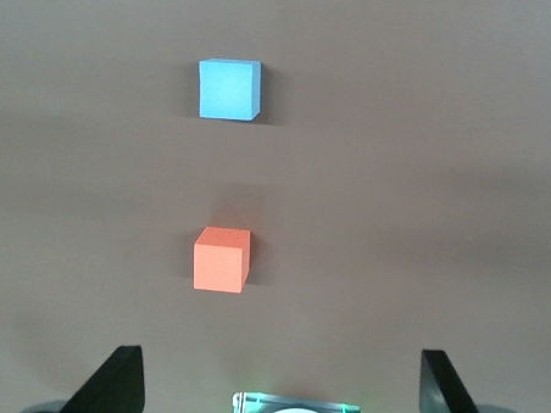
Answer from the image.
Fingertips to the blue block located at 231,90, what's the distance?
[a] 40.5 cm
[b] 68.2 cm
a
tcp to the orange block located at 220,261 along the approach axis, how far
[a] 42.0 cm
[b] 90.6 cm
a
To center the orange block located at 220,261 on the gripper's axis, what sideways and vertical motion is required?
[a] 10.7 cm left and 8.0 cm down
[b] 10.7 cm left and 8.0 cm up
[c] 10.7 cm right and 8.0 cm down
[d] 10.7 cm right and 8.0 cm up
a
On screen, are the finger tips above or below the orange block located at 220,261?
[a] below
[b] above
a
